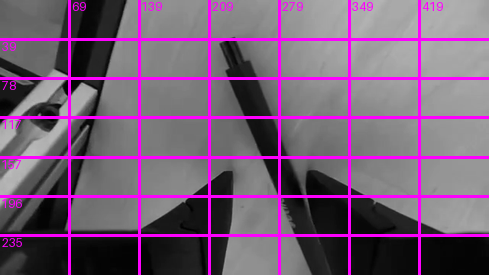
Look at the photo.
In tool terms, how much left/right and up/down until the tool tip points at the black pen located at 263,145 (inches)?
left: 0.1 in; up: 0.7 in

